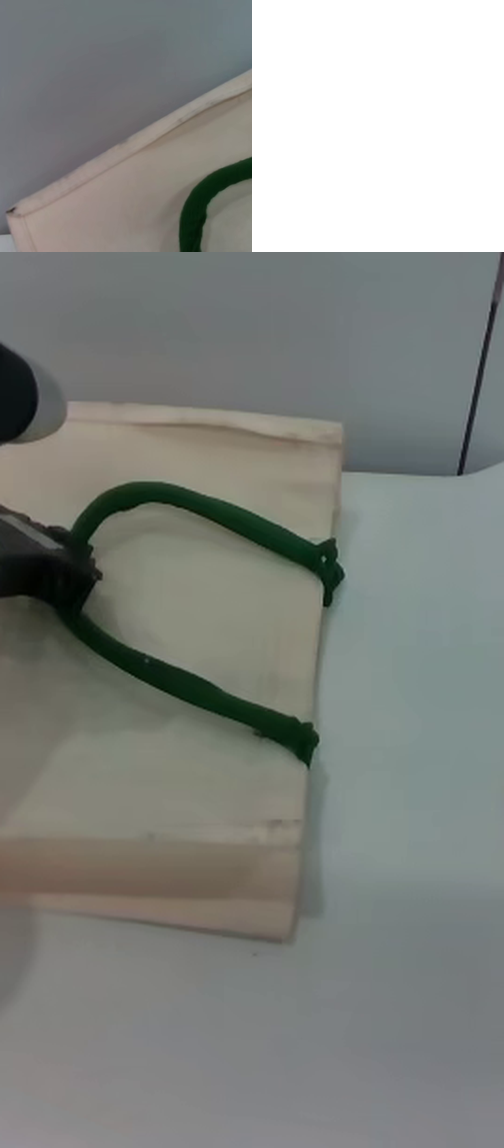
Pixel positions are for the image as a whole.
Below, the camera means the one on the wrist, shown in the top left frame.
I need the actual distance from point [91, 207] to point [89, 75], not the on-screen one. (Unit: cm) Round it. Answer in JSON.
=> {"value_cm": 11}
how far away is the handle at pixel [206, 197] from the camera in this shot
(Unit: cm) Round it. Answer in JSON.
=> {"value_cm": 22}
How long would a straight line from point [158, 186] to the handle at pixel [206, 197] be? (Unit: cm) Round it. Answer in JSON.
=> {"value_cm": 3}
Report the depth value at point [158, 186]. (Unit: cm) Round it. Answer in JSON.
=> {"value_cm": 23}
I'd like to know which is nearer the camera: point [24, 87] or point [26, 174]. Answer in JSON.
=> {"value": "point [24, 87]"}
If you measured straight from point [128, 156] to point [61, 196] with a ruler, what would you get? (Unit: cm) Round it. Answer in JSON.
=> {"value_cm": 6}
